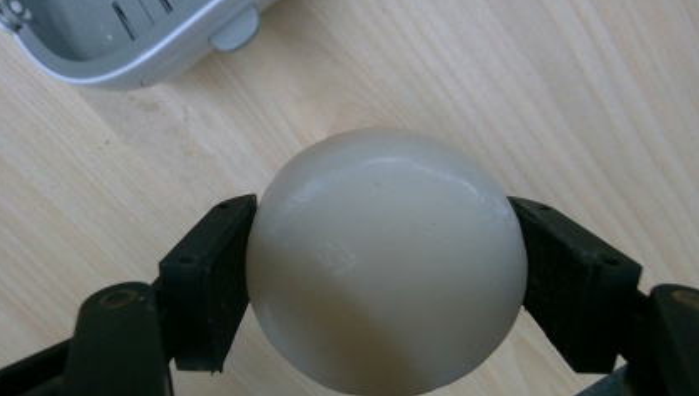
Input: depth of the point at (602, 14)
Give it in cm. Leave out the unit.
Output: 17.4
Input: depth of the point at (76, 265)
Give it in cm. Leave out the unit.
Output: 19.5
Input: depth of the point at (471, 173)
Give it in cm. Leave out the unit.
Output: 7.8
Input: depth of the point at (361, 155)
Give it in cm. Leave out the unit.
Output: 7.6
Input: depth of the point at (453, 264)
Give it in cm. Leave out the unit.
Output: 7.7
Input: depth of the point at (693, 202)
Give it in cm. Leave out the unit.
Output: 19.8
